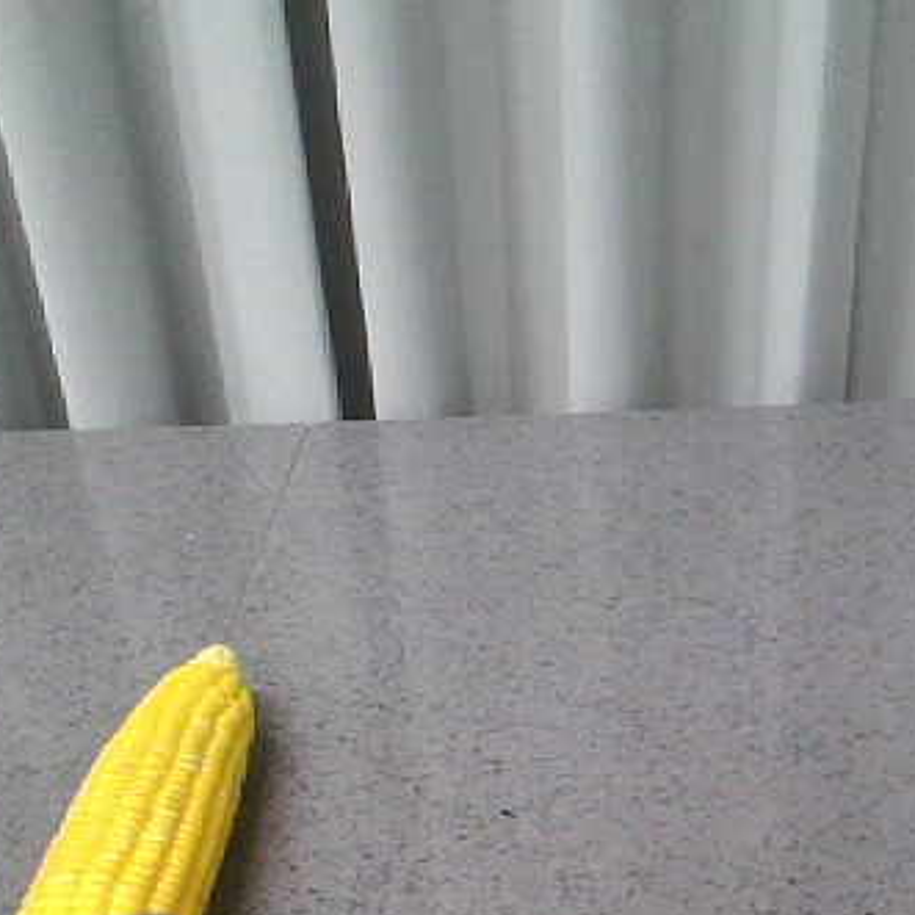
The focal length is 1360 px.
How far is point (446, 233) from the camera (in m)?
0.742
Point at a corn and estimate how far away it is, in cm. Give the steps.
Position in the image: (139, 844)
Endpoints: (71, 803), (215, 874)
Size in pixels = sqrt((215 - 71)**2 + (874 - 803)**2) = 161 px
True size ~ 4.8 cm
Depth = focal length * true size / size in pixels = 1360 * 4.8 / 161 = 40.5 cm
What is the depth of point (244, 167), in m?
0.705
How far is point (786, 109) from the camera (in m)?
0.699
